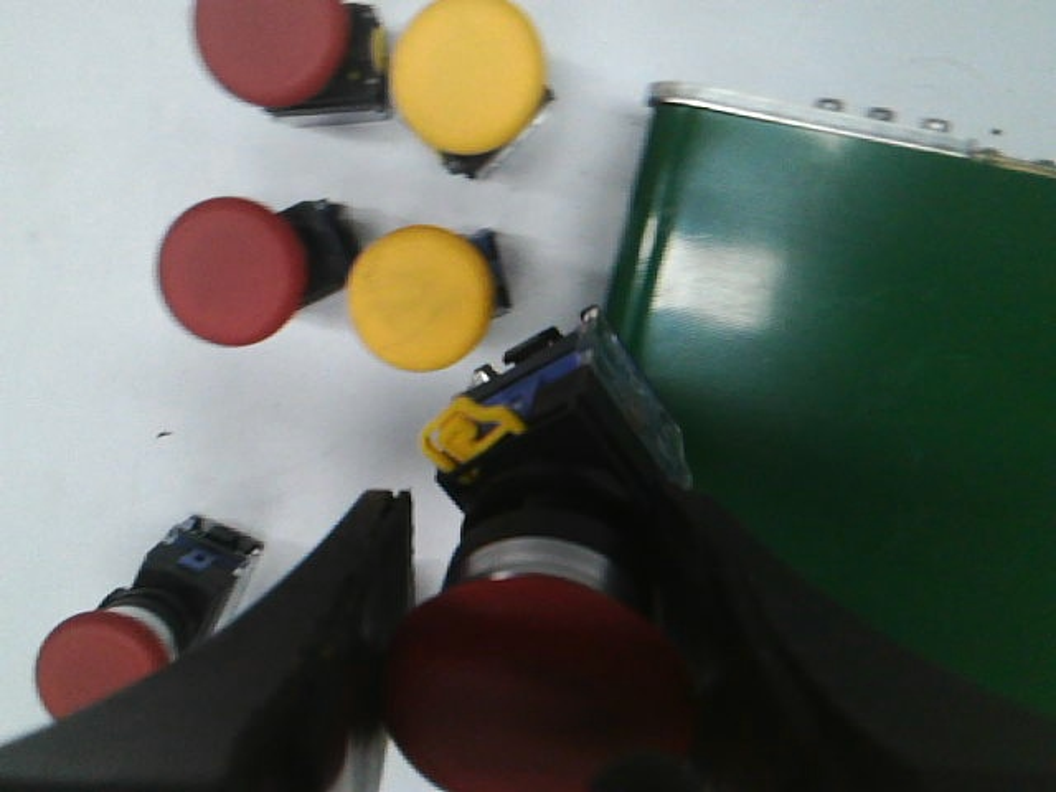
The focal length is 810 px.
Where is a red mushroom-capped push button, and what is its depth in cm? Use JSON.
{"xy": [525, 683], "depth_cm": 9.8}
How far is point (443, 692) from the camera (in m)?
0.10
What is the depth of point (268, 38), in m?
0.20
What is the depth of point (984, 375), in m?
0.21
